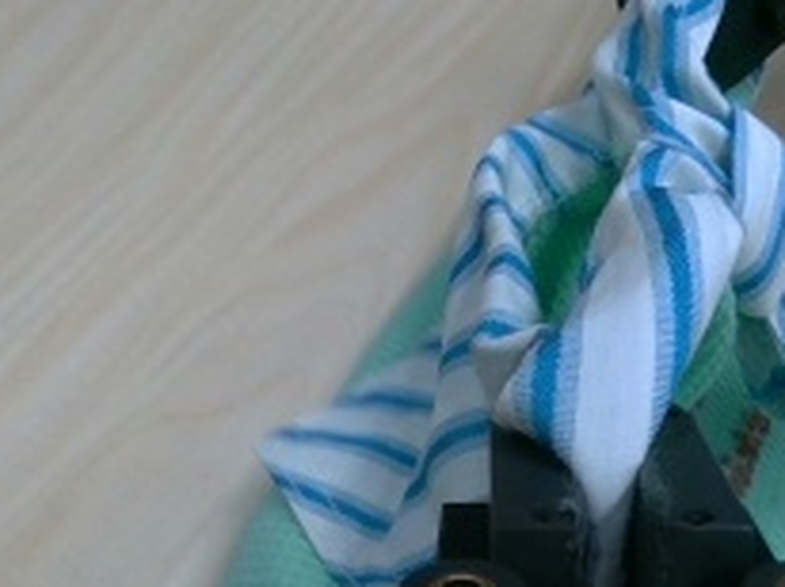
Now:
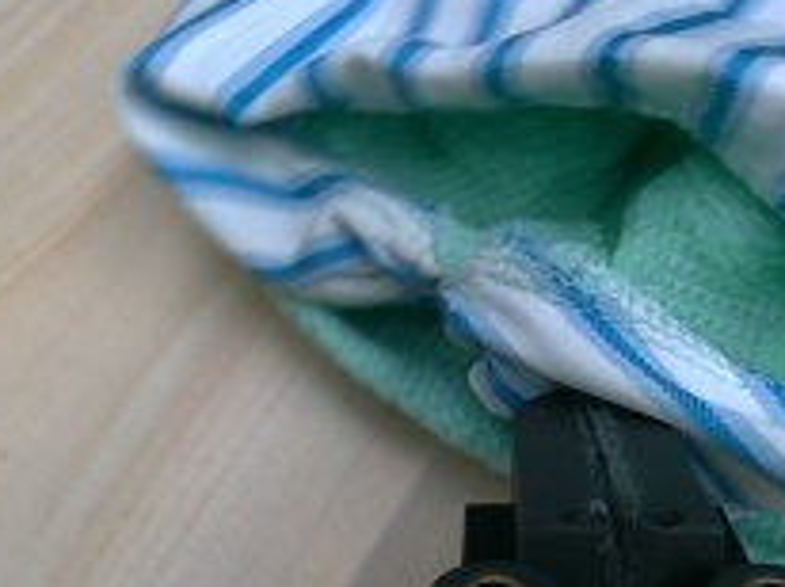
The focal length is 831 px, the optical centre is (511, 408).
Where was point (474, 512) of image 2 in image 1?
on the gripper
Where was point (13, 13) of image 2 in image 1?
out of view
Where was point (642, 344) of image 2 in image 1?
out of view
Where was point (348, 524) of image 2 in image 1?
out of view
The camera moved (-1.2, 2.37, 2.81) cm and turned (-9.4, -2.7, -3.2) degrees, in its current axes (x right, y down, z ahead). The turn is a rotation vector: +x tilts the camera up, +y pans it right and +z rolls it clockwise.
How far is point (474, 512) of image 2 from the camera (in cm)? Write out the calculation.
In image 1: it moves with the camera, so can't triangulate
Estimated depth ≈ 8.9 cm
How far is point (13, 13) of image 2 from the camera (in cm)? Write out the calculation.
In image 1: out of view, so can't triangulate
Estimated depth ≈ 15.6 cm
